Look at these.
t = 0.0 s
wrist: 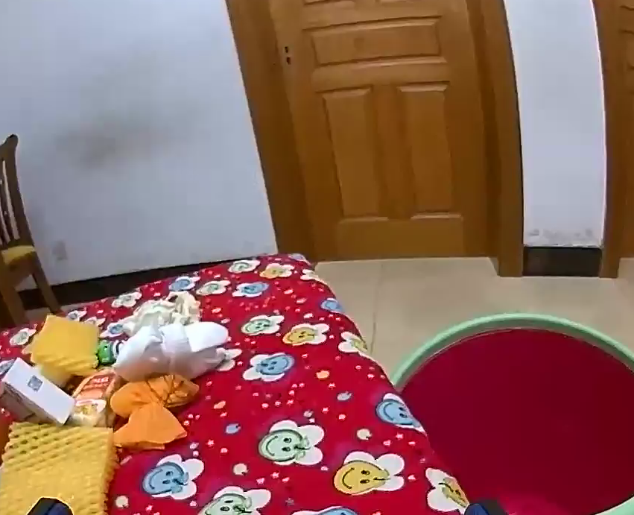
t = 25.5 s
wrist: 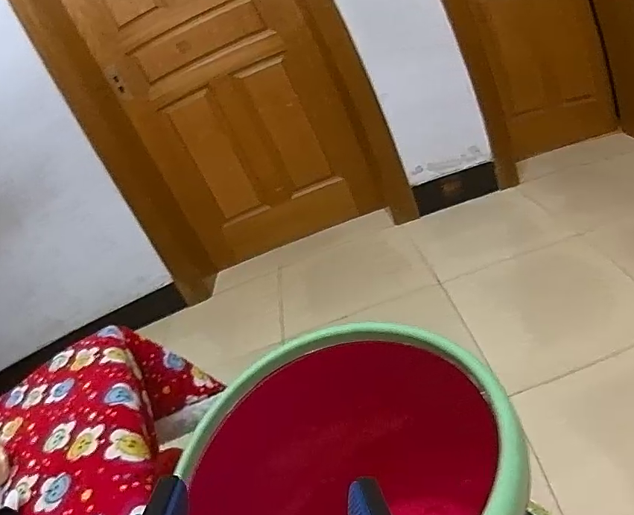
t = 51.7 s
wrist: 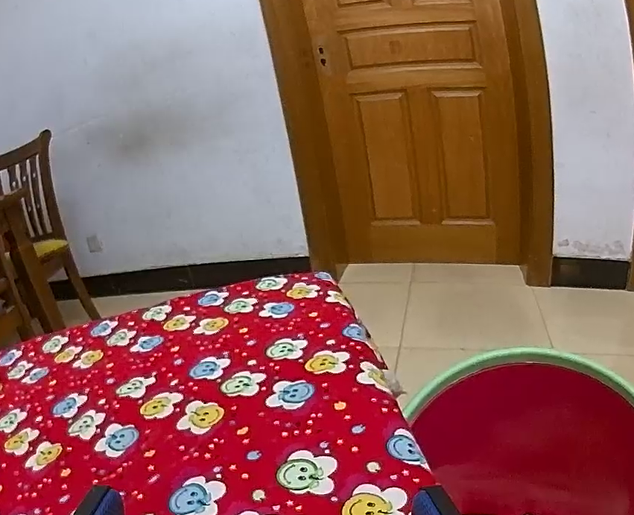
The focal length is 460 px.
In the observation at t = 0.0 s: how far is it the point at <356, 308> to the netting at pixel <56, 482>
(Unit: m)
1.46 metres
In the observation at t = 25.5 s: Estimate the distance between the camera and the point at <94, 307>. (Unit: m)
1.80 metres
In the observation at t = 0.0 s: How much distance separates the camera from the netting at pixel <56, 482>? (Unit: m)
0.20 metres
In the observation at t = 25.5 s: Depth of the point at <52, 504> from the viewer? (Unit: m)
0.25 metres
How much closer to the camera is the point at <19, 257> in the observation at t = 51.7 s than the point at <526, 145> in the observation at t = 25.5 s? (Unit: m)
0.57 metres
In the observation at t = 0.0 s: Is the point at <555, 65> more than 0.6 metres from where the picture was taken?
yep
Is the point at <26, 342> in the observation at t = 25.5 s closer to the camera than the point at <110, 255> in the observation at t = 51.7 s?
yep
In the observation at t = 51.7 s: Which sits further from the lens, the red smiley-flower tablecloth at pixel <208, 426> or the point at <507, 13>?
the point at <507, 13>
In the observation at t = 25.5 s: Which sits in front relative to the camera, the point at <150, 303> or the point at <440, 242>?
the point at <440, 242>
